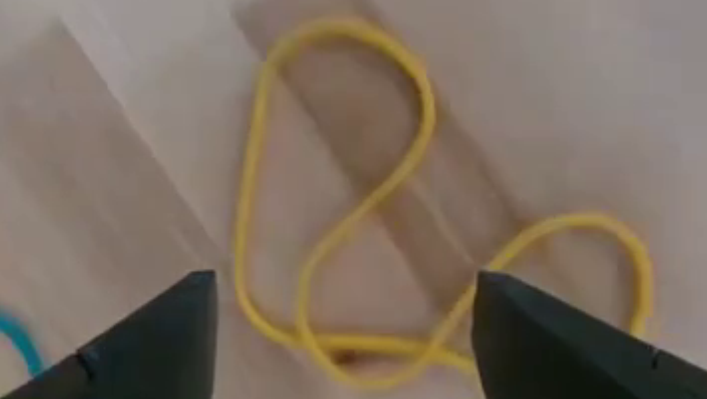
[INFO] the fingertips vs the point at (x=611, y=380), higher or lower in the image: Higher
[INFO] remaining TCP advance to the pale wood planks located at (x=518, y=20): 0.03 m
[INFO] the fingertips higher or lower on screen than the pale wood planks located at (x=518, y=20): Lower
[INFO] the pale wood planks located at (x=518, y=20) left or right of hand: Right
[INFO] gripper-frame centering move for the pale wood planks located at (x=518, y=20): Right: 0.03 m and up: 0.04 m
